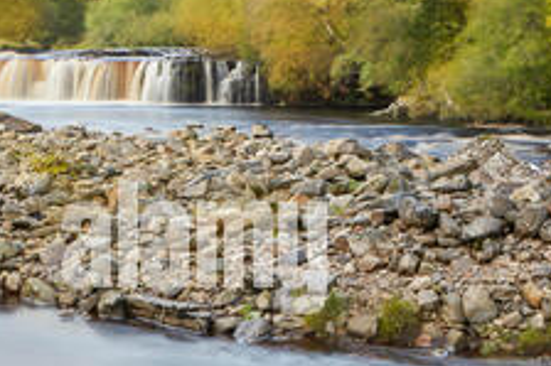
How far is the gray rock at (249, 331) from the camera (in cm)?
993.8
